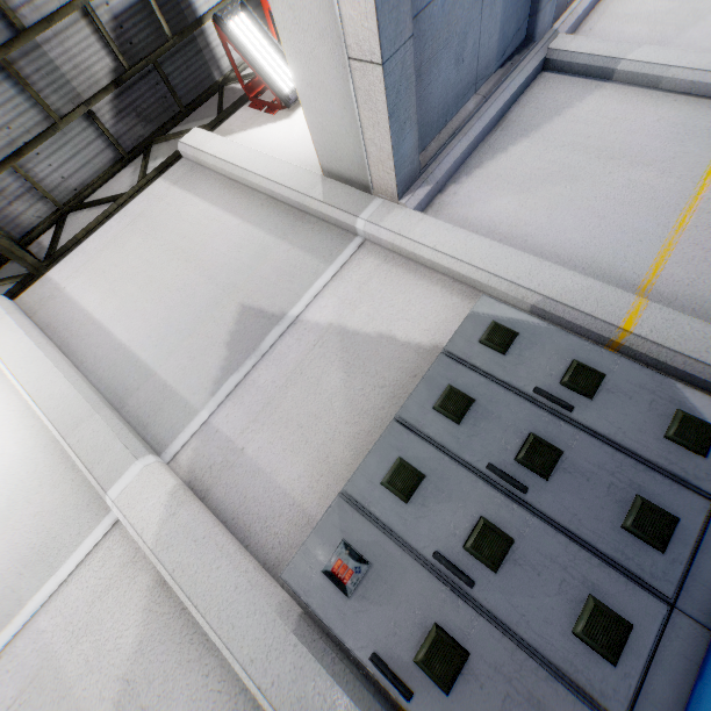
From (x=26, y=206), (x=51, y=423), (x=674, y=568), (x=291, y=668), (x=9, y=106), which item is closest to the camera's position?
(x=674, y=568)

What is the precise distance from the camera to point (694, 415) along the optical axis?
2.55 meters

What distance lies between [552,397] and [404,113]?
3128 mm

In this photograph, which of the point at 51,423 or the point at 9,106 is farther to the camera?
the point at 9,106

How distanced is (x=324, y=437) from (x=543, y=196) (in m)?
3.83

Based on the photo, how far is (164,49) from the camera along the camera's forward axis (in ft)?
20.8

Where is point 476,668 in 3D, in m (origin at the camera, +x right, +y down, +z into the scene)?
(0.71, 1.83, 2.20)

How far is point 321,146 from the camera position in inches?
188

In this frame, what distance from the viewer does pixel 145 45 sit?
6167mm

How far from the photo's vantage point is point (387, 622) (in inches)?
93.8

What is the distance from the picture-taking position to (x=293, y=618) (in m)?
2.89

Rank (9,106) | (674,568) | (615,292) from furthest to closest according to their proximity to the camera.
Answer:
(9,106) > (615,292) > (674,568)

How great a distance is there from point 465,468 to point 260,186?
4.79 meters

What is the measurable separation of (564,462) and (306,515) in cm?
217

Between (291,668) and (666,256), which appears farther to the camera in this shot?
(666,256)

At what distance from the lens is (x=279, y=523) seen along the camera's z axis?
339cm

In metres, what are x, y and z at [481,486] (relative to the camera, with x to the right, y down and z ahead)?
(0.89, 0.92, 2.62)

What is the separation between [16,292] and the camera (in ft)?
18.4

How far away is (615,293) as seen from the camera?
11.4 ft

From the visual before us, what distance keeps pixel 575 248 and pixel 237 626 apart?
4800mm

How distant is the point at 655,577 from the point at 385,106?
4.22m

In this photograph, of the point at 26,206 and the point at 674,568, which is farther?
the point at 26,206

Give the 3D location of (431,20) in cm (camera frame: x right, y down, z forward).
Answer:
(76, -335, 364)
